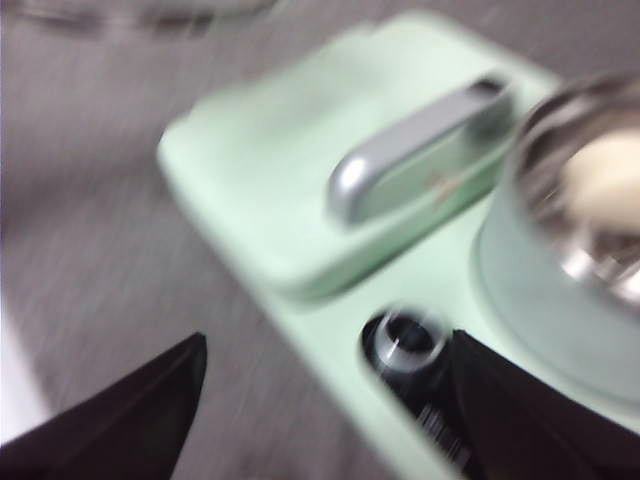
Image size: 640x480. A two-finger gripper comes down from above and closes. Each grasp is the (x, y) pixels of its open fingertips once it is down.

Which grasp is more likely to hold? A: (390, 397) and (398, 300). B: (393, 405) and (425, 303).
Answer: A

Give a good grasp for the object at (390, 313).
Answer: [[362, 289], [449, 410]]

